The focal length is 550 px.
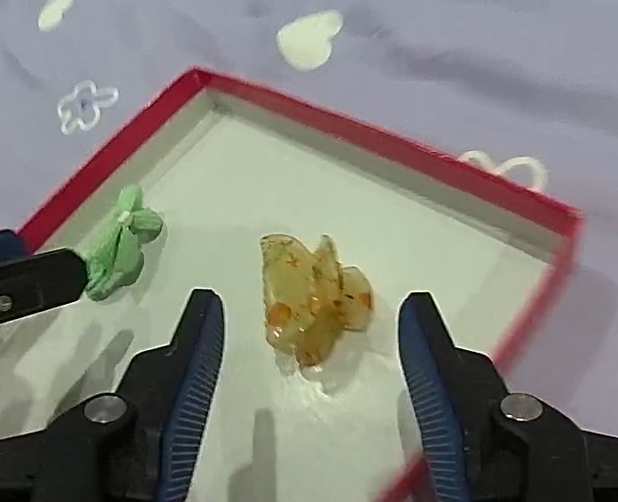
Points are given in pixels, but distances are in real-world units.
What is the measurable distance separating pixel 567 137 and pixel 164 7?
267 mm

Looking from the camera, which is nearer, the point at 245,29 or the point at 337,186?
the point at 337,186

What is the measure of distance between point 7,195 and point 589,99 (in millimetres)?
312

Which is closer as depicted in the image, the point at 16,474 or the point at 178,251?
the point at 16,474

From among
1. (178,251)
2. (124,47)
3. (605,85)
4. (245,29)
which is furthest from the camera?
(124,47)

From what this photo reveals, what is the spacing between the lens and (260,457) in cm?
17.6

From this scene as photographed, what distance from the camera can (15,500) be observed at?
70 mm

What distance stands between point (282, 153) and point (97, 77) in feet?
0.510

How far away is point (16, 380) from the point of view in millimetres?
229

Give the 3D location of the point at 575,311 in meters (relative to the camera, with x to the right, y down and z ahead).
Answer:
(0.086, 0.022, 0.162)

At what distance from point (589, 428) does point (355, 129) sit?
0.455 ft

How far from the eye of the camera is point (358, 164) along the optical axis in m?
0.226

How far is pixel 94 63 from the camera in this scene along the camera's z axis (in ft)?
1.071

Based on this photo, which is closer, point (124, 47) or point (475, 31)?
point (475, 31)

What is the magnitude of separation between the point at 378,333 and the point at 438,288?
1.02 inches

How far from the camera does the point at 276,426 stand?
0.180m

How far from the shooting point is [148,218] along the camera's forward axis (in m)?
0.247

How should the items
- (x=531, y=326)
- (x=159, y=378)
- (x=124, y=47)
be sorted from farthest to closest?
(x=124, y=47) → (x=531, y=326) → (x=159, y=378)

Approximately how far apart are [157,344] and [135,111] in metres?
0.144

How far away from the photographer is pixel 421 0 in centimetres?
24.7

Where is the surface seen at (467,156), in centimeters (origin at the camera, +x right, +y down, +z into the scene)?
(6.3, -3.6, 20.8)

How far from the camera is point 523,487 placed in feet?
0.230

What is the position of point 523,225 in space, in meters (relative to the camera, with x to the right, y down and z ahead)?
(0.072, -0.007, 0.175)
